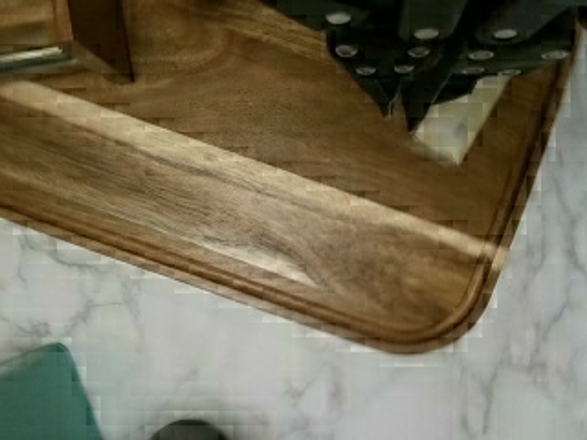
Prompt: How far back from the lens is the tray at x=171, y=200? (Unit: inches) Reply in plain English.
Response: It's 14.7 inches away.

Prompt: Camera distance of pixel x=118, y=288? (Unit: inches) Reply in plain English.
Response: Roughly 15.3 inches.

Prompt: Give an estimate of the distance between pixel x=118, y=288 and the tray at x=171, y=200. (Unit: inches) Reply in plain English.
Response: Just about 2.9 inches.

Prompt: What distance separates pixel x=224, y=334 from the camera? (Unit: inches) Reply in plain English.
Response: The camera is 15.3 inches from pixel x=224, y=334.

